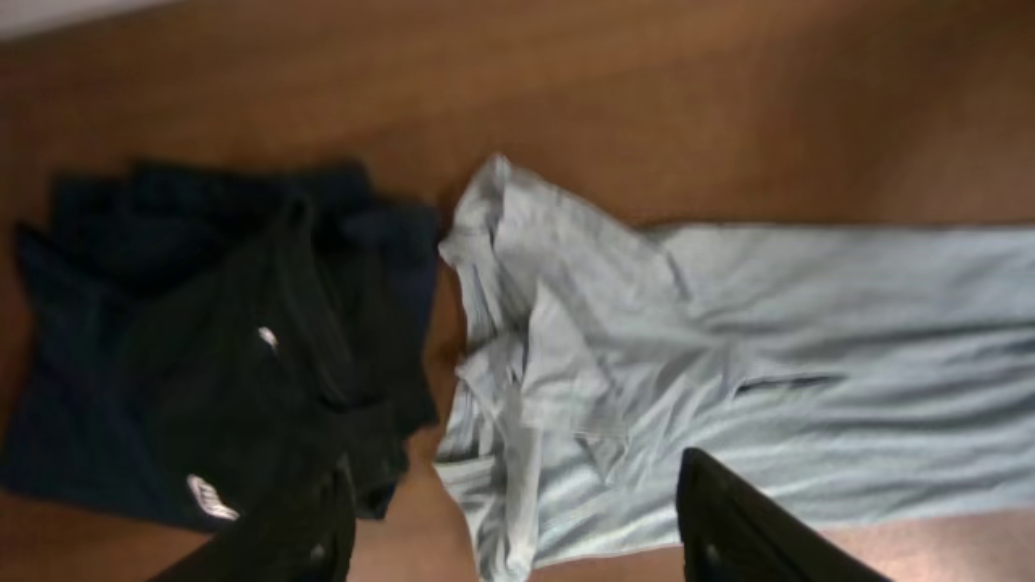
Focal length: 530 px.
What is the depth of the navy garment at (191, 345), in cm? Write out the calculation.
True size ≈ 27.5 cm
Opposite edges: (35, 344), (418, 347)
Size in pixels = √((418 - 35)² + (347 - 344)²) = 383 px
Distance = focal length × true size / size in pixels = 530 × 27.5 / 383 = 38.1 cm
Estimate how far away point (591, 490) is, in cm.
39.5
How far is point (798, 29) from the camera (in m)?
0.41
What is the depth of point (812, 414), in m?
0.39
